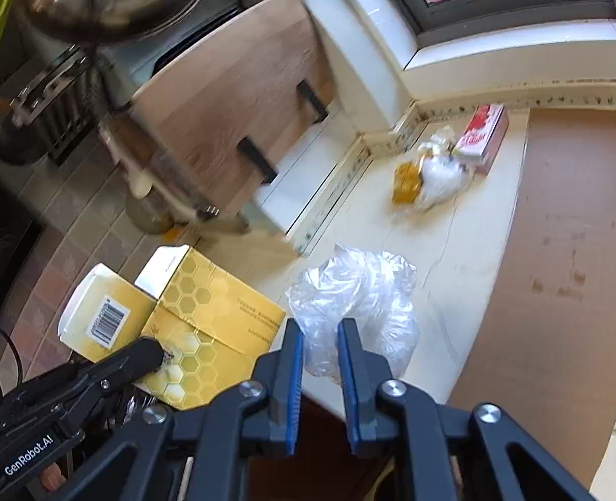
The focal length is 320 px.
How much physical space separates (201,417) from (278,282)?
1.525ft

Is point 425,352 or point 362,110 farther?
point 362,110

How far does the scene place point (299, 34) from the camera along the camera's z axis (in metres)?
0.403

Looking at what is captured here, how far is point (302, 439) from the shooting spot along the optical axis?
22.72 inches

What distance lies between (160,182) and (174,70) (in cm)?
29.8

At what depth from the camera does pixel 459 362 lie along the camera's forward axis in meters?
0.268

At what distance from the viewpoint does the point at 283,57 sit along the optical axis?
402 millimetres

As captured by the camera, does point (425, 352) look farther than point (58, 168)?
No

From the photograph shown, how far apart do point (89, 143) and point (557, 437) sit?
3.511 ft

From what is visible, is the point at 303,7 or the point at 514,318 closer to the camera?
the point at 514,318

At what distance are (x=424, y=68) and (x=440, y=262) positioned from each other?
0.387 metres

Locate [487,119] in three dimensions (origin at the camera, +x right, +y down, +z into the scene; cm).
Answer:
(27.4, -20.0, 39.5)

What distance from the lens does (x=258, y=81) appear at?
1.265 ft

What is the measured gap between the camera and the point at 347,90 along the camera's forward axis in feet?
1.722

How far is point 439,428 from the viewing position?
63mm

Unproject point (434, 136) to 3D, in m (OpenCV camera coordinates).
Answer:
(0.213, -0.193, 0.476)

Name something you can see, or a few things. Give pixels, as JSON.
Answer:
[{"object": "crumpled clear plastic bag", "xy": [355, 298]}]

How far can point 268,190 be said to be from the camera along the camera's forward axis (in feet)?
1.661
